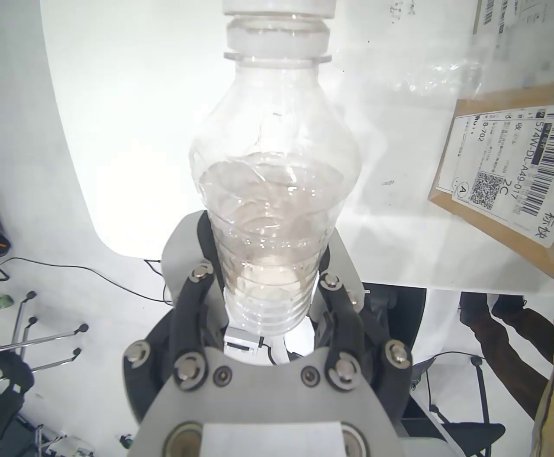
How far is the spot at column 90, row 379 from me, looking through this camera? Answer in a sentence.
Its depth is about 178.3 cm.

The spot at column 478, row 118 — depth? Answer in a sentence.
That's 16.8 cm.

How far do you reckon the spot at column 355, row 47 is from the spot at column 142, row 252? Answer in a sentence.
I get 38.9 cm.

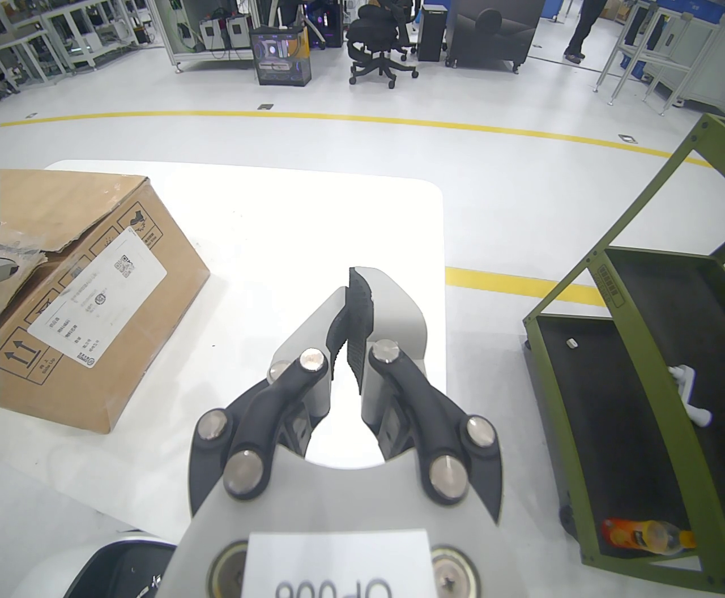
How far is the green cart near column 609, row 286 from me, looking through this camera? Answer in a sentence.
Its depth is about 59.1 cm.

The spot at column 427, row 81 — depth? Answer in a sentence.
That's 253.5 cm.

How far do you reckon the green cart near column 609, row 286 is from the spot at column 546, row 45? Answer in a sentence.
I get 481.1 cm.

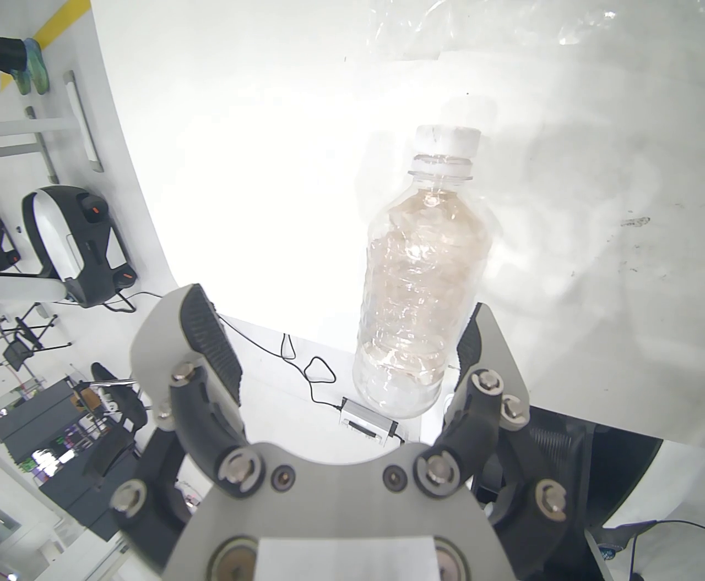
How far is the spot at column 343, row 240 from me, looking through this camera? Answer in a sentence.
Its depth is about 21.1 cm.

The spot at column 583, row 458 — depth? Answer in a sentence.
That's 53.6 cm.

How far do you reckon the spot at column 343, row 240 is from the spot at column 604, row 157? Answer in a sentence.
I get 16.1 cm.

